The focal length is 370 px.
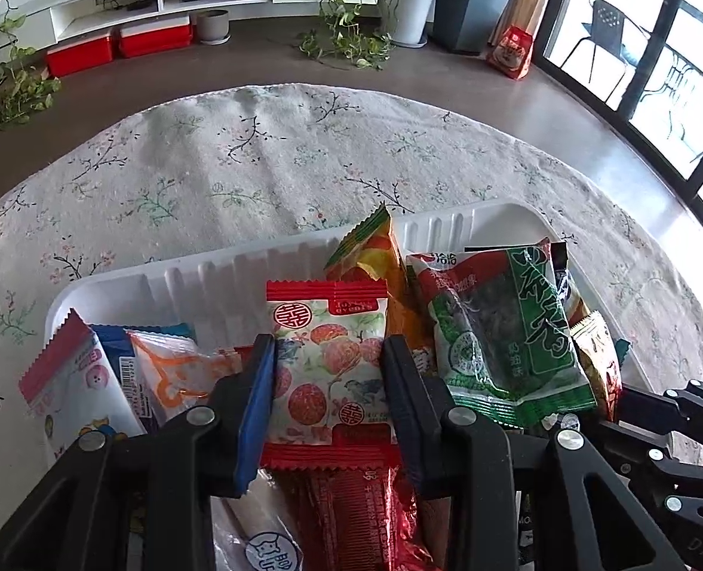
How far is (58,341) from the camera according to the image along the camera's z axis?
86 mm

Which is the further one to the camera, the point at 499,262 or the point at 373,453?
the point at 499,262

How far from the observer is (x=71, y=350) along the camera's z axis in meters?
0.09

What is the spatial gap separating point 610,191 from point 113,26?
2.38 m

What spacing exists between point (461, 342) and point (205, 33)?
185.1 cm

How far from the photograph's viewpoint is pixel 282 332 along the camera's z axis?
0.12m

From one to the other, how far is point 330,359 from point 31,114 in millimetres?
1717

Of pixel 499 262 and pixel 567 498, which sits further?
pixel 499 262

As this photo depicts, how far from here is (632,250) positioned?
26.4 cm

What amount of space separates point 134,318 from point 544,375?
174mm

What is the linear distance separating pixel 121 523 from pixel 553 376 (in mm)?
139

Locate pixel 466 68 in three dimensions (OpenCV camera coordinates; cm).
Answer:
(62.8, -112.8, 164.7)

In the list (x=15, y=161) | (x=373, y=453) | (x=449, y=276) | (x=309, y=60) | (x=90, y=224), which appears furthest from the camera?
(x=309, y=60)

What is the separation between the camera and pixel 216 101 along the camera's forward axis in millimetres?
272

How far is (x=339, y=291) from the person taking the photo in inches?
5.21

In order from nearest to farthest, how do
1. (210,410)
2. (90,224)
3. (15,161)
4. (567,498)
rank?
(567,498) → (210,410) → (90,224) → (15,161)

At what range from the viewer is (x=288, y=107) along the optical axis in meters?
0.29

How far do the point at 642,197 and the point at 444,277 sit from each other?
1.82m

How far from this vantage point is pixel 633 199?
4.201 ft

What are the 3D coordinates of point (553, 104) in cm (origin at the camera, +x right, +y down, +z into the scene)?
(114.3, -96.6, 164.5)

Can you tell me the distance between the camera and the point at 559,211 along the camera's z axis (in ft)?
0.89

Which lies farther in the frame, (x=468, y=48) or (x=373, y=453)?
(x=468, y=48)

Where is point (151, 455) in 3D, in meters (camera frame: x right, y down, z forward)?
(-0.044, 0.039, 0.068)
